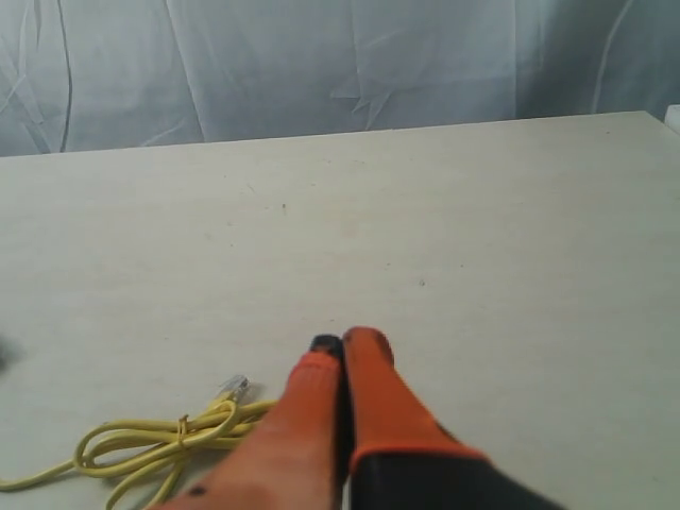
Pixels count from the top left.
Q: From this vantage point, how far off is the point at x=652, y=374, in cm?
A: 32.5 cm.
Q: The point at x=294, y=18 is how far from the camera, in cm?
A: 70.0 cm.
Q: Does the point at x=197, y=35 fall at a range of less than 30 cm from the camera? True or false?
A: False.
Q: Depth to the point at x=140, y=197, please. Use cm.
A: 56.8 cm.
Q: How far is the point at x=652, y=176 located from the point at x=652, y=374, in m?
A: 0.263 m.
